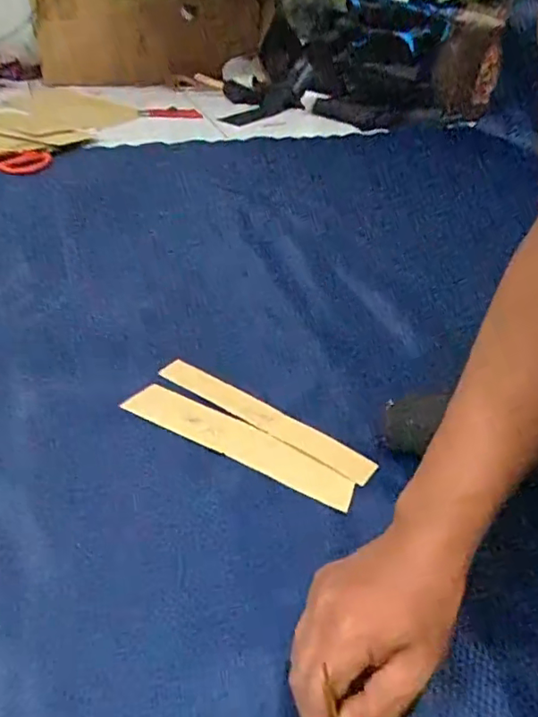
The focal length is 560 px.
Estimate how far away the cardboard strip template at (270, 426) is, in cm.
56.3
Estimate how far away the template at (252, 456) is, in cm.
54.0
